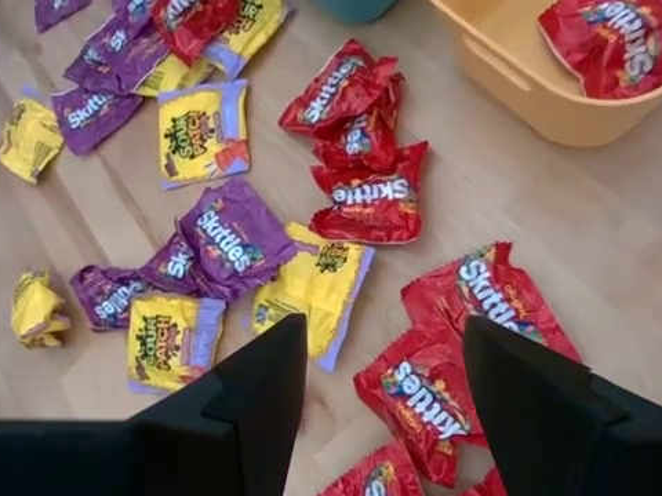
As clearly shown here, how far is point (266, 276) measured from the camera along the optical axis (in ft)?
0.97

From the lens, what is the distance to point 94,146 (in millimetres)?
403

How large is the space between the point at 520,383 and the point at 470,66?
0.770 feet

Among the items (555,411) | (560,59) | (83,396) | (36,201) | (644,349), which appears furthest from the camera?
(36,201)

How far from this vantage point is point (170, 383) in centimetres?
31.1

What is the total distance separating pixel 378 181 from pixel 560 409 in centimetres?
22.5

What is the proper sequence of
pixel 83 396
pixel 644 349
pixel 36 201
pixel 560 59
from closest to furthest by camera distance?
pixel 644 349, pixel 560 59, pixel 83 396, pixel 36 201

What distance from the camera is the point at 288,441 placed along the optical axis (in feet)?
0.28

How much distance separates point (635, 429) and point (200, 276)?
28.5 cm

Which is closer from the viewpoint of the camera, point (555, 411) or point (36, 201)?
point (555, 411)

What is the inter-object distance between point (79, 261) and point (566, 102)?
374mm

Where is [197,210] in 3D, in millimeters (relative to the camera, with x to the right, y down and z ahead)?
(-98, -28, 332)

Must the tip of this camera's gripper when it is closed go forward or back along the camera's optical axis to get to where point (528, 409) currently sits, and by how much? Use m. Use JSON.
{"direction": "back", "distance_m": 0.034}

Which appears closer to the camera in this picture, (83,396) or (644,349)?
(644,349)

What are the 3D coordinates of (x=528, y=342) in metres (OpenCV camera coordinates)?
(0.039, 0.019, 0.087)

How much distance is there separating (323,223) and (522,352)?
209mm

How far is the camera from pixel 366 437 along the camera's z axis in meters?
0.26

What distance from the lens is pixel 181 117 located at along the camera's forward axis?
35.6cm

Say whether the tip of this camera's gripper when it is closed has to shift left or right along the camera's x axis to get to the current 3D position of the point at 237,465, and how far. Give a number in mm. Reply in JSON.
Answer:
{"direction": "left", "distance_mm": 25}

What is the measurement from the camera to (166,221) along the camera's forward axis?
355mm

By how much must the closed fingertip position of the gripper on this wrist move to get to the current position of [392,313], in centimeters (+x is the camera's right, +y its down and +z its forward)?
(2.5, 2.1, 16.6)

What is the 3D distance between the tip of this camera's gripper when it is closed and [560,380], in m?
0.05

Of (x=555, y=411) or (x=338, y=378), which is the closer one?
(x=555, y=411)

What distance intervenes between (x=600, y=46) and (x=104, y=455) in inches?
12.01

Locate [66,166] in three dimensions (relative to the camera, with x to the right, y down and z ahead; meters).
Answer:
(-0.240, -0.075, 0.411)

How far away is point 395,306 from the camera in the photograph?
275 mm

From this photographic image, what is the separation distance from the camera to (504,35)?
0.934 ft
